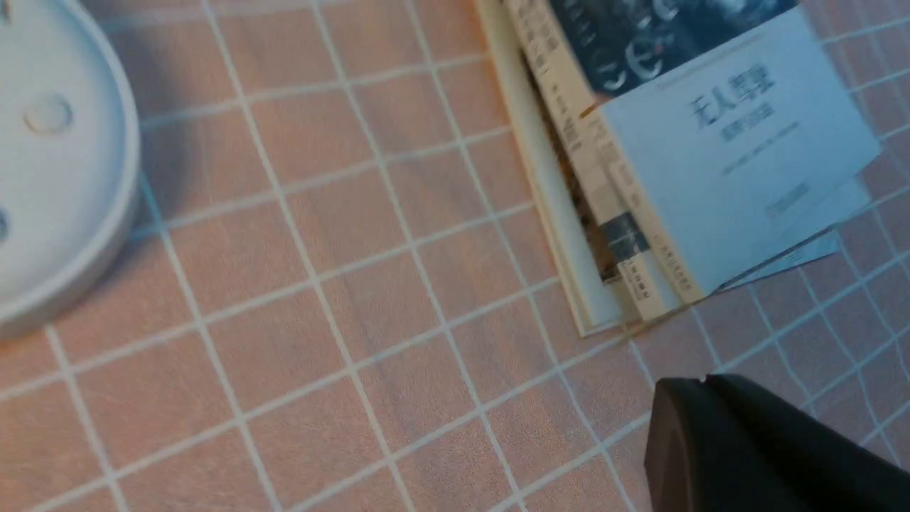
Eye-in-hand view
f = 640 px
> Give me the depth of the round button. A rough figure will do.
About 21 centimetres
